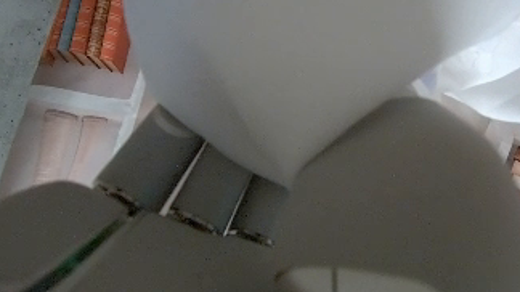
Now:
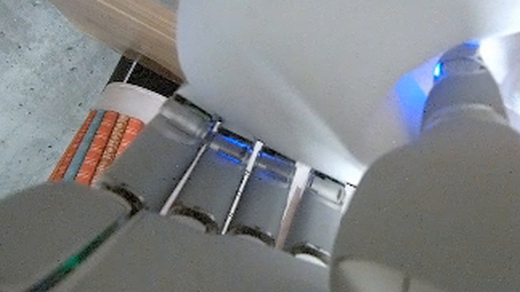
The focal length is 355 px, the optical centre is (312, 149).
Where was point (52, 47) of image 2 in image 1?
out of view
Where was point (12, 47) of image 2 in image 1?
out of view
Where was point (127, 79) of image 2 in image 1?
out of view
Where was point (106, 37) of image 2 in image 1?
out of view
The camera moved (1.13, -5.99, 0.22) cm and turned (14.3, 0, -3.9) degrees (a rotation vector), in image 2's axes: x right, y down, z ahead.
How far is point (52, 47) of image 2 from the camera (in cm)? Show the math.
In image 1: out of view, so can't triangulate
Estimated depth ≈ 53.6 cm
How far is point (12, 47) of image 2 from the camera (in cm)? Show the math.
In image 1: out of view, so can't triangulate
Estimated depth ≈ 47.0 cm
